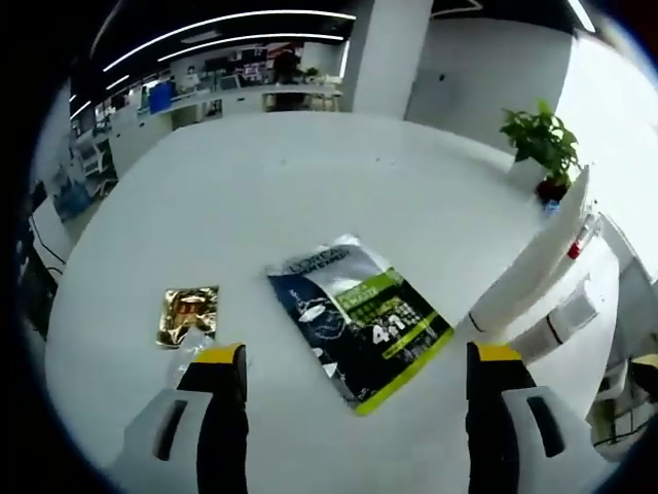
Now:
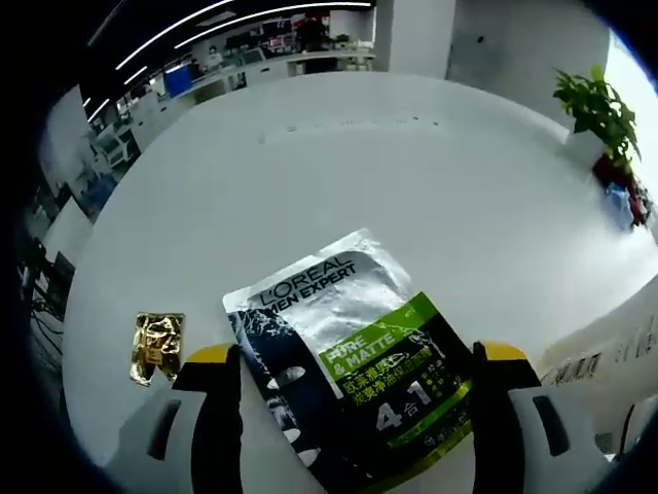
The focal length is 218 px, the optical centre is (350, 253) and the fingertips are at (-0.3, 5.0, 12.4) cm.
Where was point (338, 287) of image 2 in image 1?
[341, 263]
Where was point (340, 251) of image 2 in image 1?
[339, 244]
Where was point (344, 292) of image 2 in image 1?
[345, 265]
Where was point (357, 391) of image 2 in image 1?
[358, 318]
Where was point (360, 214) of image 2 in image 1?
[337, 222]
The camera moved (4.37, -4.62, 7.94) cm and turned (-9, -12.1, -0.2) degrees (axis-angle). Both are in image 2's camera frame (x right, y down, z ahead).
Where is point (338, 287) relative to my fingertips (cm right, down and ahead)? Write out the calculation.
In image 1: (341, 263)
Lens distortion: small
Without the rotation = (341, 263) rotated by (9, 12.1, 0.2) degrees = (388, 228)
Disparity in y = 228 - 287 = -59 px
Pixels from centre = 228 - 253 = -25 px
Depth = (focal length * move down - pixels from centre * move ahead) / disparity = (218 * (-4.62) - (-25) * 7.94) / (-59) = (-1007.16 - (-198.5)) / (-59) = -808.66 / (-59) = 13.7 cm
Right of the camera = (x - centre x) * depth / focal length = (338 - 350) * 13.7 / 218 = -0.8 cm
Down from the camera = (y - centre y) * depth / focal length = (287 - 253) * 13.7 / 218 = 2.1 cm
Offset = (right, down, depth) - fingertips = (-0.8, 2.1, 13.7) - (-0.3, 5.0, 12.4) = (-0.5, -2.9, 1.3) cm
Between the fingers? no
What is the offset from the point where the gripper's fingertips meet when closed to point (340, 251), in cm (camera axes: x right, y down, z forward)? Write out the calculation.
In image 1: (339, 244)
Lens distortion: small
Without the rotation = (339, 244) rotated by (9, 12.1, 0.2) degrees = (386, 209)
Disparity in x = 386 - 340 = 46 px
Pixels from centre = 386 - 350 = 36 px
Depth = (focal length * move right - pixels from centre * move ahead) / disparity = (218 * 4.37 - 36 * 7.94) / 46 = (952.66 - 285.84) / 46 = 666.82 / 46 = 14.5 cm
Right of the camera = (x - centre x) * depth / focal length = (340 - 350) * 14.5 / 218 = -0.7 cm
Down from the camera = (y - centre y) * depth / focal length = (251 - 253) * 14.5 / 218 = -0.1 cm
Offset = (right, down, depth) - fingertips = (-0.7, -0.1, 14.5) - (-0.3, 5.0, 12.4) = (-0.4, -5.1, 2.1) cm
Between the fingers? no
